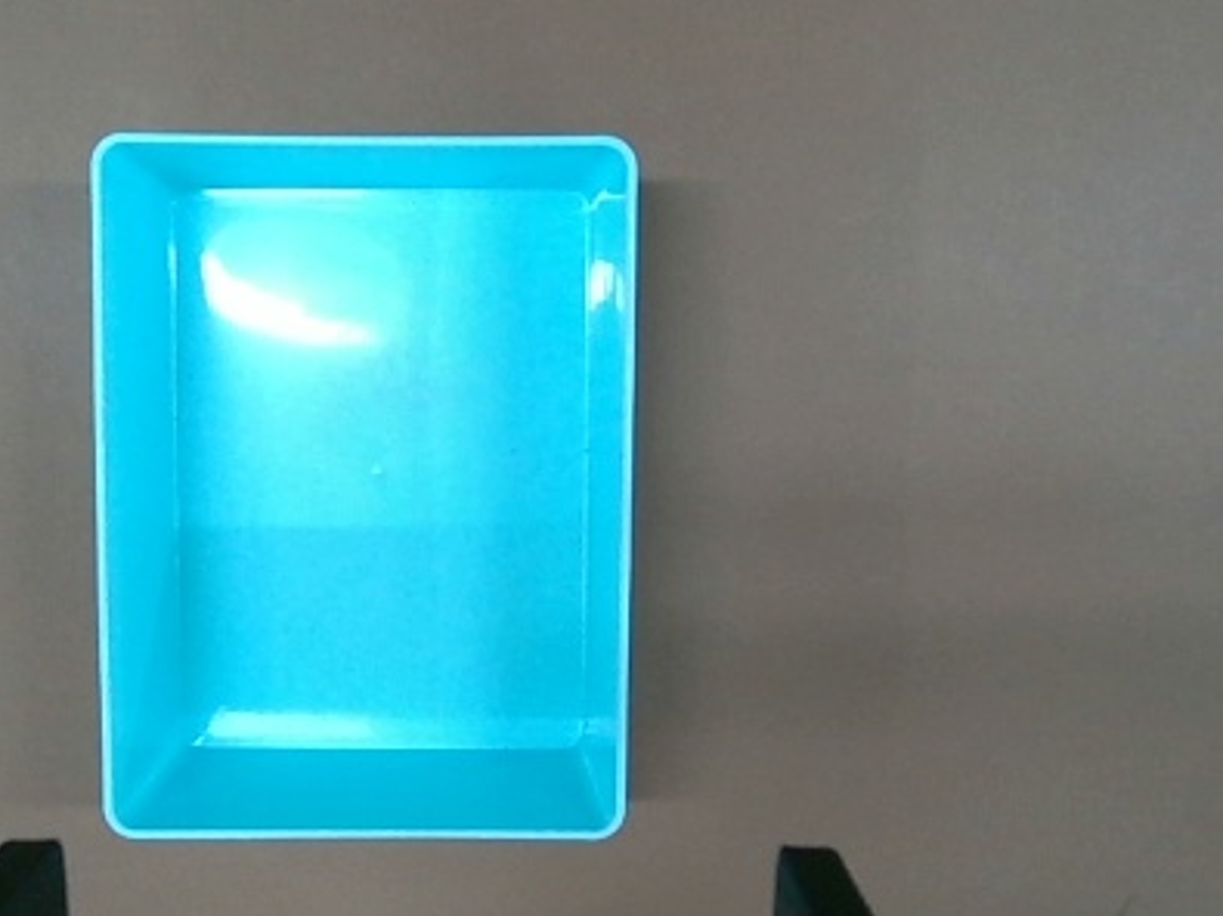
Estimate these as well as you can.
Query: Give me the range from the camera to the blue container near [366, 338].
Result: 63.5 centimeters
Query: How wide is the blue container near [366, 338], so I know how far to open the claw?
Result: 25.1 centimeters
